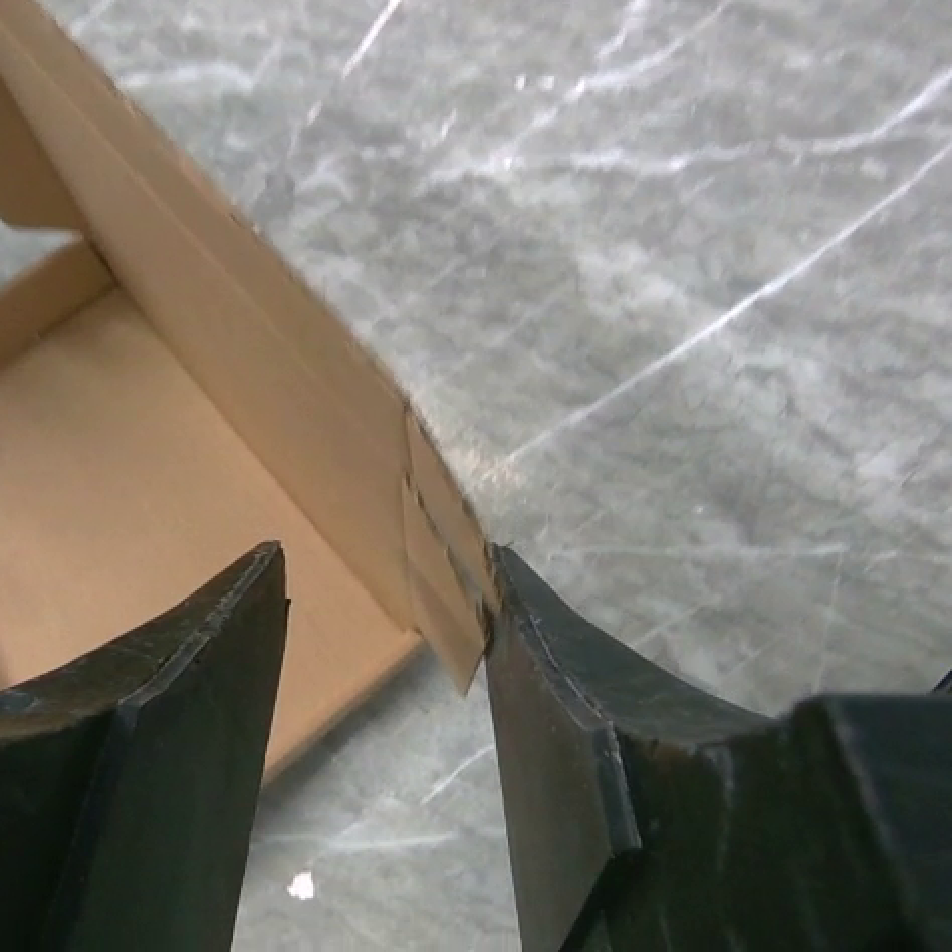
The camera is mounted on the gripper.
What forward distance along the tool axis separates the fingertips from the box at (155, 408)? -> approximately 0.130 meters
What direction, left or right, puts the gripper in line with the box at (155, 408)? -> left
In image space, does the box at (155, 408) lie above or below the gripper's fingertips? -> above
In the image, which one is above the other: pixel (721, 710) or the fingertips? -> the fingertips
